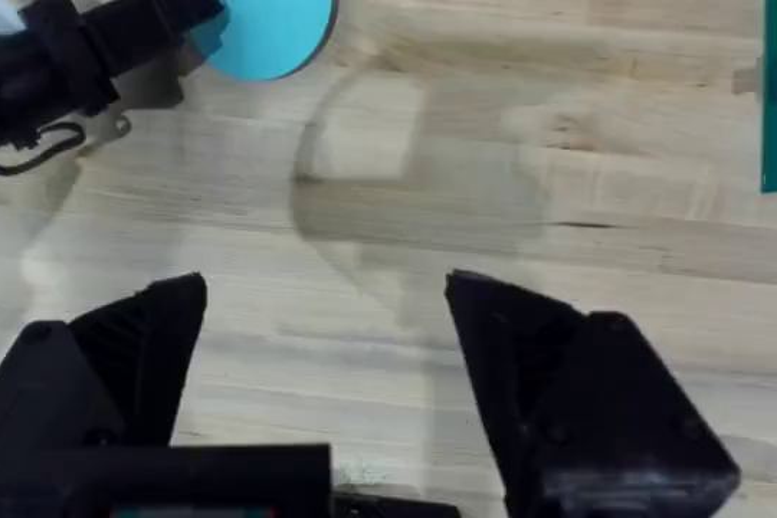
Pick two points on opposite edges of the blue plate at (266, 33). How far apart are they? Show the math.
Physical span ≈ 7.7 cm
Edges: (222, 40), (325, 40)
Span in the image = 325 - 222 = 103 px
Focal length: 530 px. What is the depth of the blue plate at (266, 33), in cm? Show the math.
Distance from the camera = focal length · physical span / span in the image = 530 · 7.7 / 103 = 39.6 cm
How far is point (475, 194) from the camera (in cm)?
42.1
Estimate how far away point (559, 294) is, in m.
0.44
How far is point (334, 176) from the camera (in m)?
0.42
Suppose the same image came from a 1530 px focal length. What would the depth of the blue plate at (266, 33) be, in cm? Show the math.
Distance from the camera = focal length · physical span / span in the image = 1530 · 7.7 / 103 = 114.4 cm
